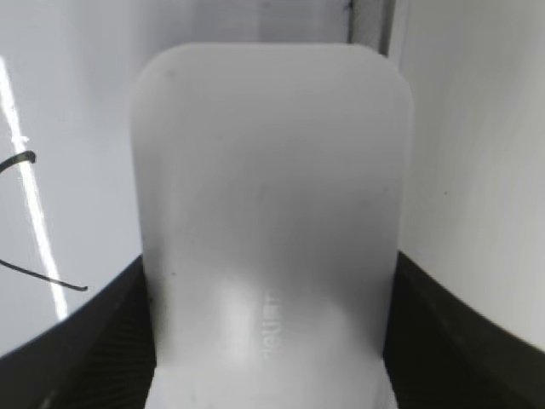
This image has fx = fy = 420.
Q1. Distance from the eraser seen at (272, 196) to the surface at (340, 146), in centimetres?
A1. 1.9

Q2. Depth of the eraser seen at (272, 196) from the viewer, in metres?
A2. 0.097

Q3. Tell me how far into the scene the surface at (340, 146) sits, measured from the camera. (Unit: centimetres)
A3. 9.4

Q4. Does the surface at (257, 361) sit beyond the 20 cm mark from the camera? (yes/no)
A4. no

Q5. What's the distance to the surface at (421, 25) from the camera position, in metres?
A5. 0.153

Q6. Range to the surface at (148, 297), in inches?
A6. 3.9

